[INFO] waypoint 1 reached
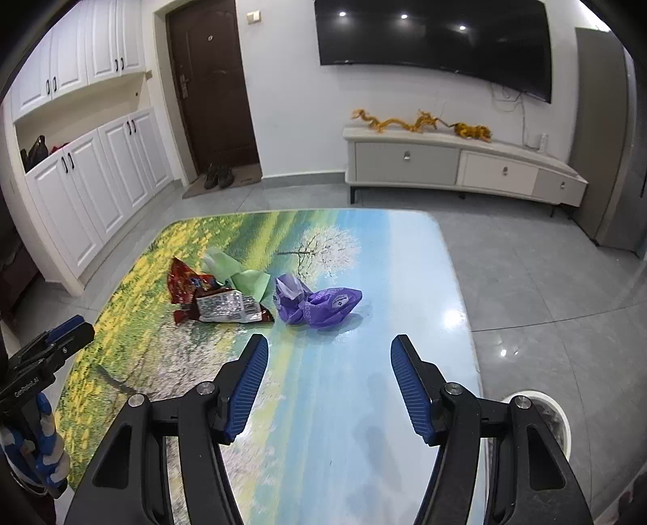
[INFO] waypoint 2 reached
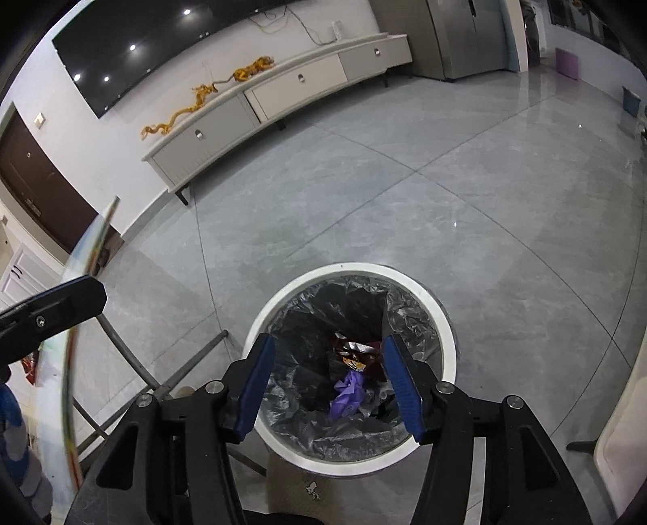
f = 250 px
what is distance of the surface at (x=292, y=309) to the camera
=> Approximately 315mm.
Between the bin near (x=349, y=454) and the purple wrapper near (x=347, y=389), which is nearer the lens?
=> Pretty sure it's the bin.
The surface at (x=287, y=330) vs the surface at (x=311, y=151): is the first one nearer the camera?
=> Yes
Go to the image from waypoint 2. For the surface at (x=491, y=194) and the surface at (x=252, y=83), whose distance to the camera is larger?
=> It would be the surface at (x=252, y=83).
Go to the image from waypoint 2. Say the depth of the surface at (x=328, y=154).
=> About 975mm.
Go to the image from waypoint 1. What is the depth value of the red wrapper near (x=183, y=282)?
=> About 293mm.
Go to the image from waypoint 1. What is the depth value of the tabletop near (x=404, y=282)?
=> Around 307mm.
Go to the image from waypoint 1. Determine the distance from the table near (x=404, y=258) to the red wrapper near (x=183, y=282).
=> ~305mm
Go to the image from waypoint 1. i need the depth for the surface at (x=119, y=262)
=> The surface at (x=119, y=262) sits about 1252mm away.
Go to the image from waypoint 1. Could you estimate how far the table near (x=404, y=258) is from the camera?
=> It's 340mm away.
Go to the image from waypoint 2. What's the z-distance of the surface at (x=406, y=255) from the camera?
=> Maybe 595mm.
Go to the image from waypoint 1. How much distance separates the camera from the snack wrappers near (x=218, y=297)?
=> The snack wrappers near (x=218, y=297) sits about 269mm away.
